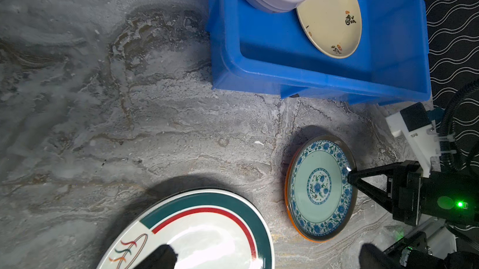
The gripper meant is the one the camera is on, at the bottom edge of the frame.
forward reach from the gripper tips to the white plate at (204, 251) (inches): 3.3
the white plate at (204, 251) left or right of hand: left
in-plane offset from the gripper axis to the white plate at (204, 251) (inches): 2.7 left and 4.4 down
